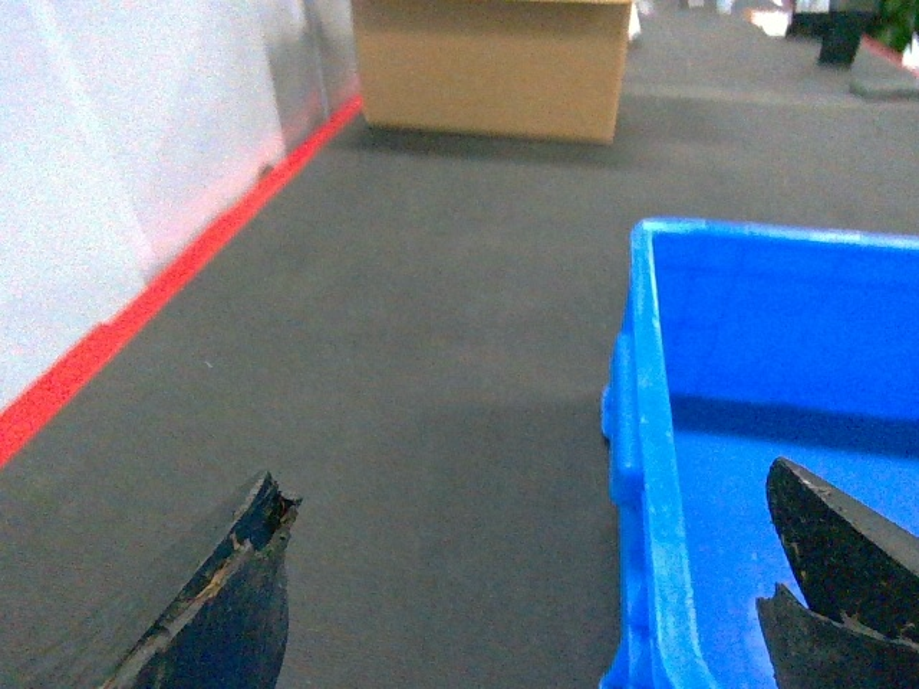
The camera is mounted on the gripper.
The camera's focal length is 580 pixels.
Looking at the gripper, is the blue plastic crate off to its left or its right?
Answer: right
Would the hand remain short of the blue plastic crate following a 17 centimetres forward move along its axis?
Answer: yes
